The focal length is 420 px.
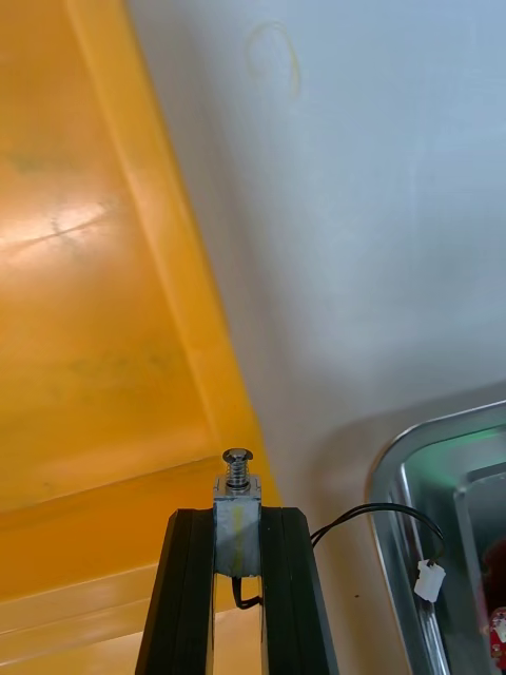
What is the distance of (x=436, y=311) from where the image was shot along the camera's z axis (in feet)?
0.682

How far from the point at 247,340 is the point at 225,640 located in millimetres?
185

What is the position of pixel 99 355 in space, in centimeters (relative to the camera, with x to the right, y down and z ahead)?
(-7.3, 1.5, 21.1)

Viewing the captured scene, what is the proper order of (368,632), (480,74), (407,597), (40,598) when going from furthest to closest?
(368,632), (407,597), (480,74), (40,598)

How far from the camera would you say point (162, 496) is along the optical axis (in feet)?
0.666

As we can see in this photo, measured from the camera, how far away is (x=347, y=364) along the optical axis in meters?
0.214

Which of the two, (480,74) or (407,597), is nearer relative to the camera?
(480,74)

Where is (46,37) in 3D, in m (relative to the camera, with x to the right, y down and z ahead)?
(-0.087, -0.129, 0.182)

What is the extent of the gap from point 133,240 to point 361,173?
0.372 ft

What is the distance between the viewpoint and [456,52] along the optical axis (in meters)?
0.184

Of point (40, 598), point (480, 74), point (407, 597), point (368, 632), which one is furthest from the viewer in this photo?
point (368, 632)

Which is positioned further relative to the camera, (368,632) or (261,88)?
(368,632)

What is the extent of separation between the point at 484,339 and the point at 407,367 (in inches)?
1.62

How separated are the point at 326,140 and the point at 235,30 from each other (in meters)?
0.063

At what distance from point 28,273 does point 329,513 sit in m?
0.204

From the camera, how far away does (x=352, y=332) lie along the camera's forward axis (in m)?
0.211

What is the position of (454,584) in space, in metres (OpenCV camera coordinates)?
(0.123, 0.149, 0.237)

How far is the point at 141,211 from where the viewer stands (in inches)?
5.35

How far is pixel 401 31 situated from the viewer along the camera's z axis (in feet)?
0.600

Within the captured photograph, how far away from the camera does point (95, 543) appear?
0.603 feet

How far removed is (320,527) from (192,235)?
0.183m

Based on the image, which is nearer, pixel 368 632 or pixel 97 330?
pixel 97 330

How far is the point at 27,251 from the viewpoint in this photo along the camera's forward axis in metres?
0.201
